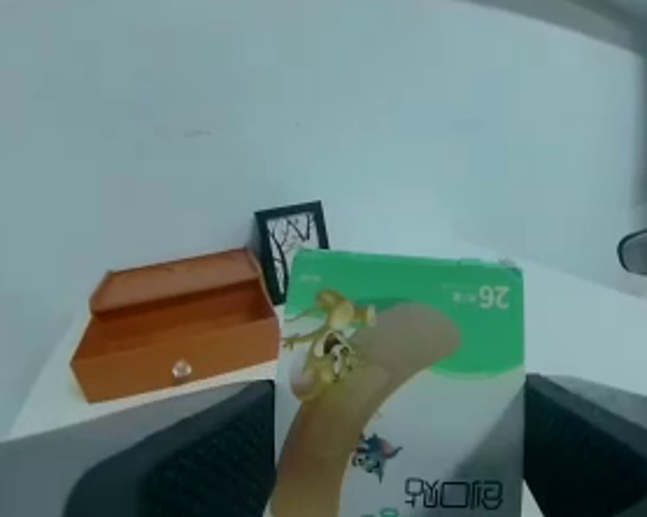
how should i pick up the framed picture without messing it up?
gently, by the edges of its frame
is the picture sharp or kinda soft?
it's kinda soft, with fine details a bit blurry.
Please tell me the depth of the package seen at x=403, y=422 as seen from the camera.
8.6cm.
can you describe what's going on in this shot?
a gripper with two dark fingers is holding a green and white package with cartoon characters on it, and the package looks upside down. behind it, an open orange-brown box and a small dark-framed picture of bare branches sit on a white surface. the background is a plain pale wall.
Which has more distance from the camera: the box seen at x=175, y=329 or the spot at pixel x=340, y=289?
The box seen at x=175, y=329.
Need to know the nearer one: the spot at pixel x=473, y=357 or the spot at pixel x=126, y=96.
The spot at pixel x=473, y=357.
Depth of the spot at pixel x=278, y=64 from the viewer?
65.2cm.
